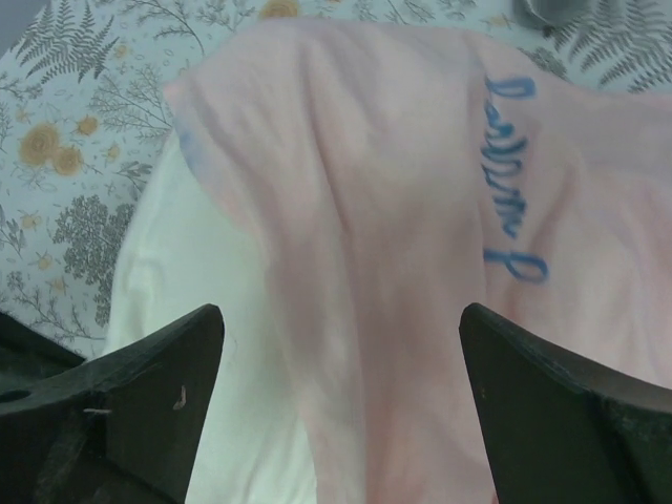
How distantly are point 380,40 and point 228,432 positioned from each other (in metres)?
0.192

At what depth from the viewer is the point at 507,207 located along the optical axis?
0.236 meters

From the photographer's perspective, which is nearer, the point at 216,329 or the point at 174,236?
the point at 216,329

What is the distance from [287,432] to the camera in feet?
0.661

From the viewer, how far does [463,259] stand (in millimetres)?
209

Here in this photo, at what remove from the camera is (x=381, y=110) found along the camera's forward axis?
7.81 inches

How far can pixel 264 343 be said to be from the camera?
19.5 centimetres

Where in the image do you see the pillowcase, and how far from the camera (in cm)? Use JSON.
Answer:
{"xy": [398, 242], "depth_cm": 20.5}

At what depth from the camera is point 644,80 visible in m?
0.329

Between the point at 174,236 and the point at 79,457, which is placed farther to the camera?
the point at 174,236

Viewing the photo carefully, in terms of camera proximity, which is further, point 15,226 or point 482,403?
point 15,226

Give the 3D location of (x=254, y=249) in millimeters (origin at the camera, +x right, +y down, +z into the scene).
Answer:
(-34, -1, 192)

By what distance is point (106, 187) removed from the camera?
0.416m

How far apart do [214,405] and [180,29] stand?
37.9 centimetres

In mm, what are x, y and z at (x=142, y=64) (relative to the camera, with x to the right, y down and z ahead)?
(-186, -180, 438)

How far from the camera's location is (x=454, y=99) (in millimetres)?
203

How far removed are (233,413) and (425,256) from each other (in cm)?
11.0

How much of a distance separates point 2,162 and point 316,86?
0.411 meters
